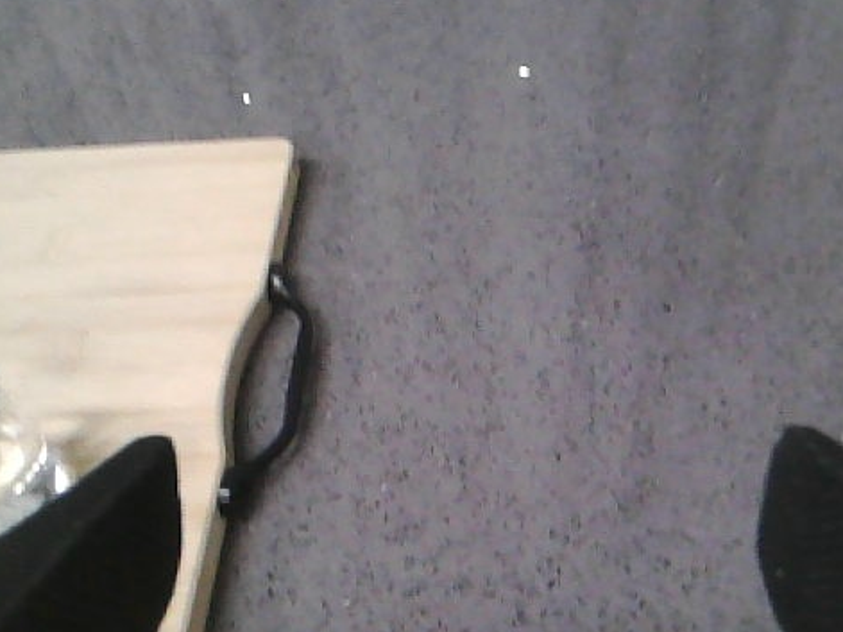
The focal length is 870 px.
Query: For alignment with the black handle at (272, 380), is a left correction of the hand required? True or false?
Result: true
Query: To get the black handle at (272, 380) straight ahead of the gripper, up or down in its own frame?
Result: down
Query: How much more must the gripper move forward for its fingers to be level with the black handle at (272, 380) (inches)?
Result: 8.4 inches
